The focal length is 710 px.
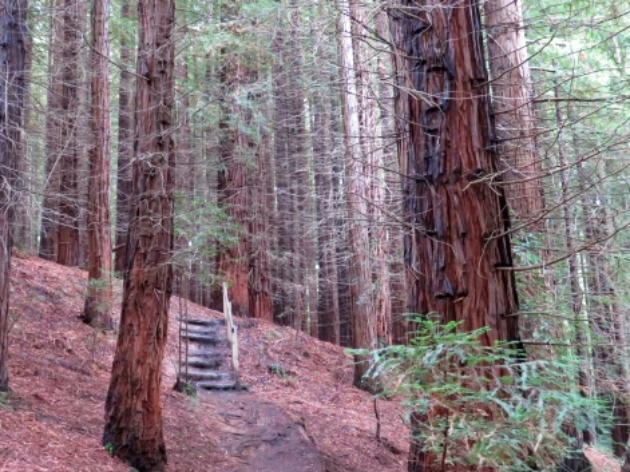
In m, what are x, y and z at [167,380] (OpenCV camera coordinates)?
(-2.63, 2.58, 12.67)

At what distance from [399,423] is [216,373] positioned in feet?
11.4

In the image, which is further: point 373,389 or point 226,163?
point 226,163

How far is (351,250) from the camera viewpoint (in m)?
14.6

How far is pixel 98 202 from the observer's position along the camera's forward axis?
1217cm

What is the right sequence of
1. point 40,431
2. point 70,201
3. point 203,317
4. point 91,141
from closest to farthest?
point 40,431, point 70,201, point 91,141, point 203,317

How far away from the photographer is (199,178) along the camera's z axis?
59.5 feet

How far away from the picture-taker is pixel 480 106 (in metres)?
4.89

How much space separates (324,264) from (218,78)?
10.0m

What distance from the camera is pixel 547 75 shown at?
974cm

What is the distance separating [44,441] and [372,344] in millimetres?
6142

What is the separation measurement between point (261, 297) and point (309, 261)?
5439mm

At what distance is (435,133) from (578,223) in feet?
7.94

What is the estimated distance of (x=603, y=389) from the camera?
652 cm

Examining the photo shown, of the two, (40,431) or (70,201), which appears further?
(70,201)

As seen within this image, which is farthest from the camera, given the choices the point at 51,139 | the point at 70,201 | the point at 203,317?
the point at 203,317

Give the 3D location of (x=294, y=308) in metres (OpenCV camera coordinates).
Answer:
(-0.67, 2.41, 23.71)

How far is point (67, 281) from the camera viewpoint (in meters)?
15.2

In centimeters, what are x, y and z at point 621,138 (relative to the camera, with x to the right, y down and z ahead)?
(187, -60, 435)

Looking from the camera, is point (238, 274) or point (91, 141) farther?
point (238, 274)

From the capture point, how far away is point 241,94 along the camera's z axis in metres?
12.0

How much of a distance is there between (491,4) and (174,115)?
3907 millimetres

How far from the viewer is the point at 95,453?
7.31 meters
